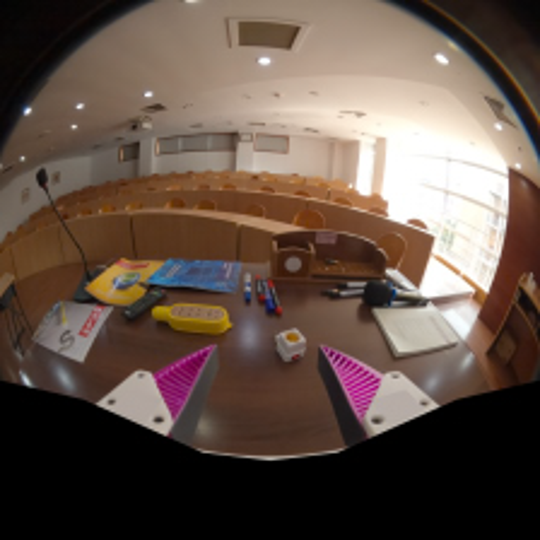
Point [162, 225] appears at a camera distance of 2.28 metres.
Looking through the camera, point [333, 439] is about 0.22 metres away.
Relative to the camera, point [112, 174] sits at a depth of 5.69 metres.
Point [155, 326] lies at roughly 0.42 metres from the camera.
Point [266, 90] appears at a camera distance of 2.13 metres.
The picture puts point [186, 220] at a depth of 2.17 metres.
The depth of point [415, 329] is 0.45 metres.
